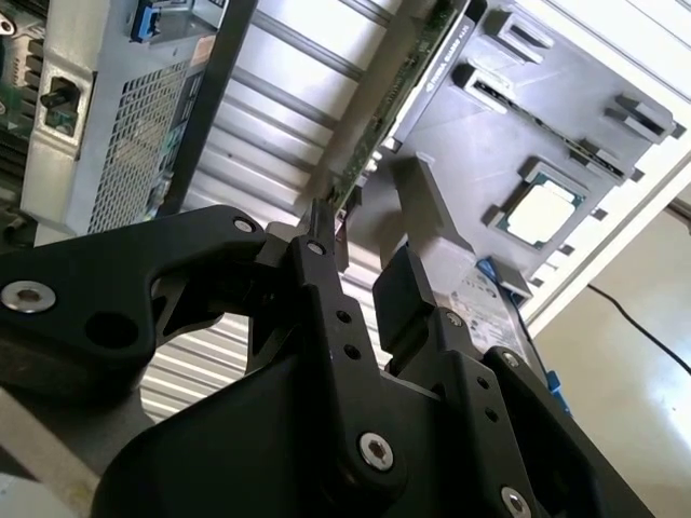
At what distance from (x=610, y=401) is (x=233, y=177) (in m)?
1.981

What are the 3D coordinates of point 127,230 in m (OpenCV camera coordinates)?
(-0.043, -0.006, 0.085)

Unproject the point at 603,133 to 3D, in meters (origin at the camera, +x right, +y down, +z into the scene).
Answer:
(0.193, -0.093, 0.316)

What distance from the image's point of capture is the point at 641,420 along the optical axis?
1.836 meters

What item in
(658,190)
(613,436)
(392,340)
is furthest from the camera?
(613,436)

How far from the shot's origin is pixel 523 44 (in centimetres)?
26.6

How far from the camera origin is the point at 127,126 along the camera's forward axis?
0.641 ft

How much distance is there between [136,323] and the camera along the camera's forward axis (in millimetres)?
66

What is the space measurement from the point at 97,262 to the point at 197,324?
0.032 m

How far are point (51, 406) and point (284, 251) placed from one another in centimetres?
6.4

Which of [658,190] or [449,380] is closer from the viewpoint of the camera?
[449,380]

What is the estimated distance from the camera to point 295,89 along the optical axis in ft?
1.007

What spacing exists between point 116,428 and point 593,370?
1946 mm

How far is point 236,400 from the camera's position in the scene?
0.221 feet

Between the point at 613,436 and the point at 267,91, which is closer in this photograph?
the point at 267,91

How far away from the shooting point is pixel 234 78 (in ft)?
0.995

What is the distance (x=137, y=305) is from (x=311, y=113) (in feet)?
0.895

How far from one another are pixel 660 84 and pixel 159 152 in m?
0.351

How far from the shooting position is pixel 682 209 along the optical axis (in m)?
0.518

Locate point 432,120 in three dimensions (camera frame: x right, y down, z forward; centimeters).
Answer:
(6.5, -10.1, 31.2)

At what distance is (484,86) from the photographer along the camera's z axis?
11.05 inches

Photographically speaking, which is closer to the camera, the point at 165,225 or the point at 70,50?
the point at 165,225

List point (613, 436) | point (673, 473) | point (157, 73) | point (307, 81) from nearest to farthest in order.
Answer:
1. point (157, 73)
2. point (307, 81)
3. point (613, 436)
4. point (673, 473)
